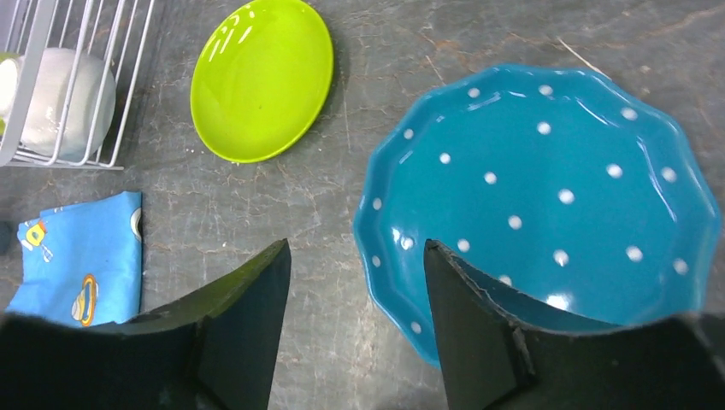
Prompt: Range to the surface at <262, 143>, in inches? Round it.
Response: 13

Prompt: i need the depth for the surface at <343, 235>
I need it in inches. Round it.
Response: 11

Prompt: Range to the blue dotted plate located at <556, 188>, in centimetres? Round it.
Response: 22

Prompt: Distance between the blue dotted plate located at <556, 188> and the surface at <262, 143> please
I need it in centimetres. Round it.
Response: 23

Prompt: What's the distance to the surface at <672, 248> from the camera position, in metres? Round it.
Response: 0.20

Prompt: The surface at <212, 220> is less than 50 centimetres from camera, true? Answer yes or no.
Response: Yes

